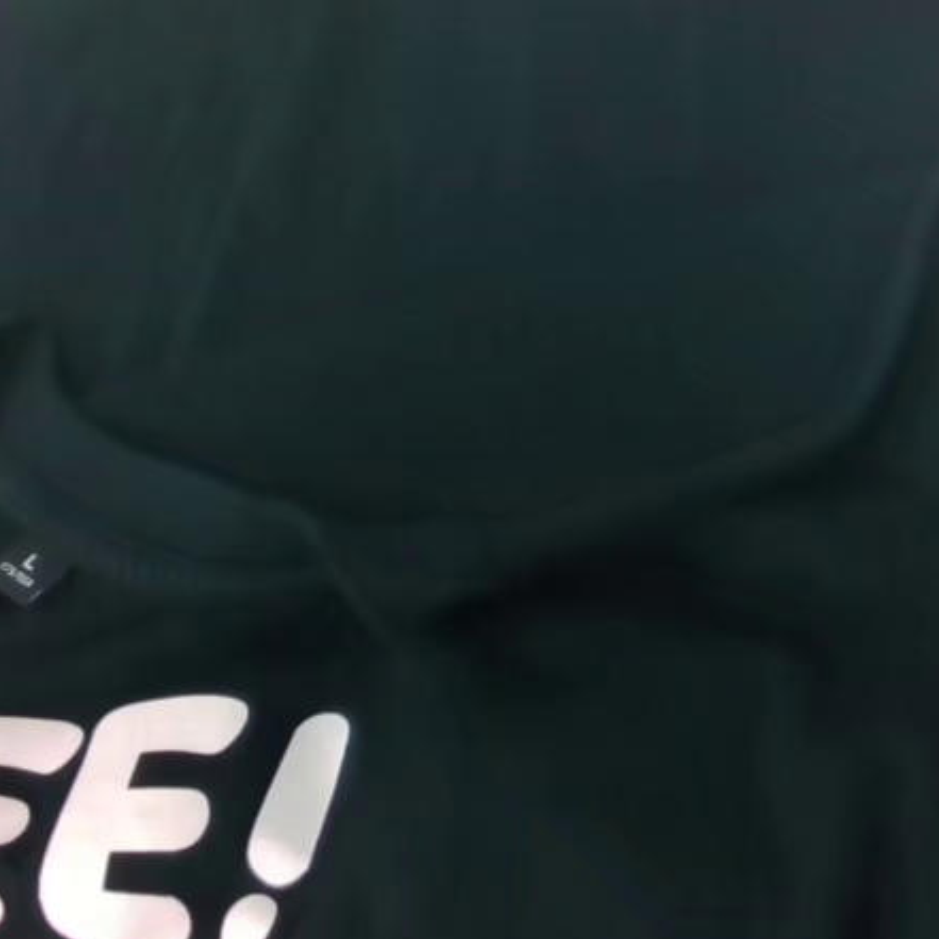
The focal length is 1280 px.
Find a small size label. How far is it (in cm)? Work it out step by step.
Location: (20, 571)
Opposite edges: (2, 593), (46, 549)
Apparent size = √((46 - 2)² + (593 - 549)²) = 62 px
Physical size ≈ 1.5 cm
Depth = focal length · physical size / apparent size = 1280 · 1.5 / 62 = 31.0 cm
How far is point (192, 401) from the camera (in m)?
0.326
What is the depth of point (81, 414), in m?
0.337
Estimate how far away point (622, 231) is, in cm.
30.5
